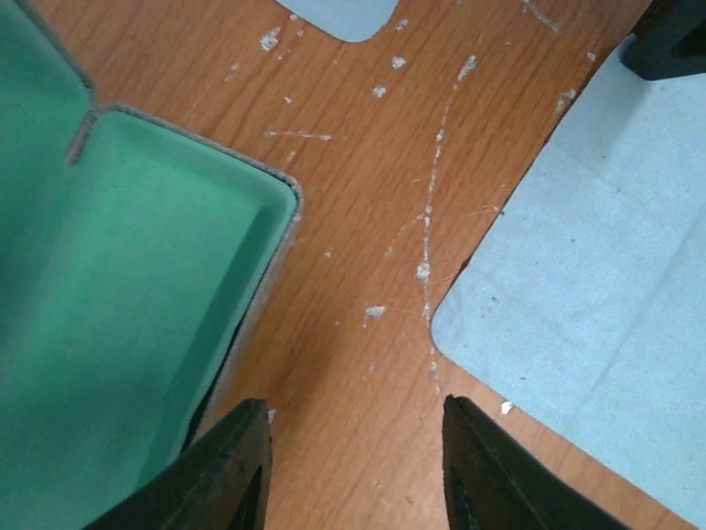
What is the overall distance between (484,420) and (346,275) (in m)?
0.074

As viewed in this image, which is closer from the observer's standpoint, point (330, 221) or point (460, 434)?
point (460, 434)

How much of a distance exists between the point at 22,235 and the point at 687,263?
21.7 cm

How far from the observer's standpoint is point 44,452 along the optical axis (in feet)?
0.425

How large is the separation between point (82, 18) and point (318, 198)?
3.74 inches

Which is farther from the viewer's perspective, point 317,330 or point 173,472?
point 317,330

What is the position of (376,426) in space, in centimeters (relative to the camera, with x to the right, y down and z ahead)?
(0.9, 5.3, 14.2)

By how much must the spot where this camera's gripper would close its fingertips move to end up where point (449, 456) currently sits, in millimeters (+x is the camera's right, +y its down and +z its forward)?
(20, 5, -4)

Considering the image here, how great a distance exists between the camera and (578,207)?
0.498 ft

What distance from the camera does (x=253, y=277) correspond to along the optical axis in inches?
4.84

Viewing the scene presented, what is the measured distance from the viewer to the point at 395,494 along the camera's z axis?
14.1 cm

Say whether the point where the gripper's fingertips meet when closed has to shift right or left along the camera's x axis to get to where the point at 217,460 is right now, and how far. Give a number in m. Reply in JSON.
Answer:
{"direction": "left", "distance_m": 0.022}

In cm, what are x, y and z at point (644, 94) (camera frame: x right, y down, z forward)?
(10.8, -6.3, 15.6)

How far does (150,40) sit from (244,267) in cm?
8.1

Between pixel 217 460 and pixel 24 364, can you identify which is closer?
pixel 217 460

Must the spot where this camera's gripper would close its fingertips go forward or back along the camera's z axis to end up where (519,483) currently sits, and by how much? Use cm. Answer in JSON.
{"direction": "back", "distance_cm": 3.7}

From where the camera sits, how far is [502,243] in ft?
0.487

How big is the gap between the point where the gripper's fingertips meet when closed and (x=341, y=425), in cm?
4.9

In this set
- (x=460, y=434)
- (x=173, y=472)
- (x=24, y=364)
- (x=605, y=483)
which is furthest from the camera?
(x=605, y=483)

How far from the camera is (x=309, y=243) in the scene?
0.465ft

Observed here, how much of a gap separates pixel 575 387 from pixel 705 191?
0.087 meters

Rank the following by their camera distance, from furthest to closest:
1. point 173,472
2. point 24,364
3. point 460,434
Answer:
1. point 24,364
2. point 460,434
3. point 173,472

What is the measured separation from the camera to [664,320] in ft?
0.503

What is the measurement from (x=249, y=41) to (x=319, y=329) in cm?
9.8

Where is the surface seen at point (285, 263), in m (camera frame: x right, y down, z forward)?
(-0.021, -0.001, 0.141)

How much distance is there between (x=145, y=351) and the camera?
5.27 inches

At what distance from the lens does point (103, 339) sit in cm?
13.3
